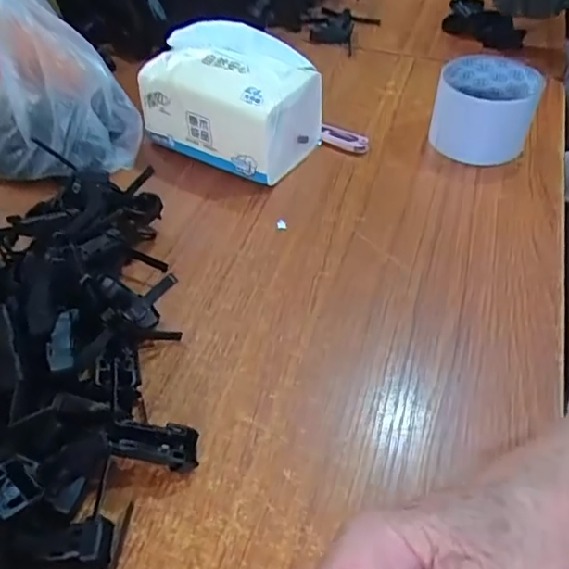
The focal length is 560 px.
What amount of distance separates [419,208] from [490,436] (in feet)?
0.67

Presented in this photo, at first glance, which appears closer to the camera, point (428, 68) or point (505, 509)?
point (505, 509)

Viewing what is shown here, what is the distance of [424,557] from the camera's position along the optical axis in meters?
0.19

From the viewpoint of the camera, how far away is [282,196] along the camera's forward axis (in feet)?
1.52

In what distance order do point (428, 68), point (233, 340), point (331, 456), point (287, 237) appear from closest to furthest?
1. point (331, 456)
2. point (233, 340)
3. point (287, 237)
4. point (428, 68)

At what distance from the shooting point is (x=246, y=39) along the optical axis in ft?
1.50

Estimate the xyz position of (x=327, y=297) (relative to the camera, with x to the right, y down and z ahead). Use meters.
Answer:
(0.030, 0.009, 0.388)

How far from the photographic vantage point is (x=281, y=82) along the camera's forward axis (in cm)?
43.2

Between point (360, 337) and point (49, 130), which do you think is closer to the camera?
point (360, 337)

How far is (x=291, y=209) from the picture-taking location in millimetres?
450

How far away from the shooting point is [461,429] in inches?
12.54

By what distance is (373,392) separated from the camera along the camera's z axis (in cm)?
33.5

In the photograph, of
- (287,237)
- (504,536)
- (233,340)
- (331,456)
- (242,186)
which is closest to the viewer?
(504,536)

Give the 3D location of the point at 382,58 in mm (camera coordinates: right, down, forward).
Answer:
(110, -253, 629)

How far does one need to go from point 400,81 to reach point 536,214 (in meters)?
0.23

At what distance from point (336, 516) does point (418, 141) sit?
0.35 meters

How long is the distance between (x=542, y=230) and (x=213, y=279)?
249 mm

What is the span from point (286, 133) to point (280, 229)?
0.265 feet

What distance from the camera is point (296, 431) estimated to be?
316mm

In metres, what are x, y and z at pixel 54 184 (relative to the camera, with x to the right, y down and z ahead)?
(-0.189, -0.082, 0.460)

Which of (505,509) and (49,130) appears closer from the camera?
(505,509)

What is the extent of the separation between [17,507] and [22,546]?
5.0cm

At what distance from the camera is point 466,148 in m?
0.57
